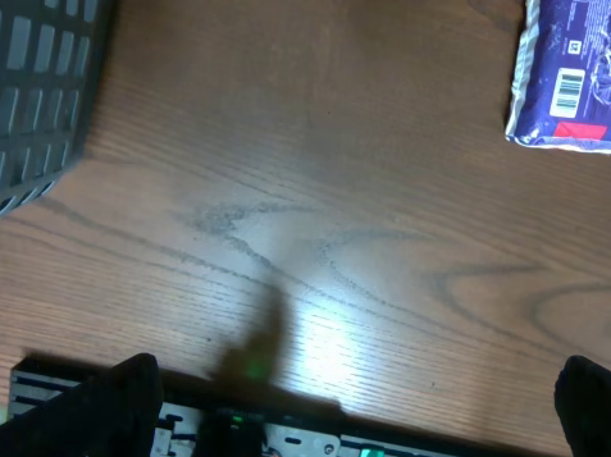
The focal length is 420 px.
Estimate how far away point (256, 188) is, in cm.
35.3
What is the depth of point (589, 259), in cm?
39.2
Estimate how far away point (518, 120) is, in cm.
32.4
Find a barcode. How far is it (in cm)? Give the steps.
Location: (571, 76)
Edges: (562, 116), (572, 69)
Size in the image = √((572 − 562)² + (116 − 69)²) = 48 px
Actual size ≈ 3.3 cm
Depth = focal length × actual size ÷ size in the image = 420 × 3.3 ÷ 48 = 28.9 cm
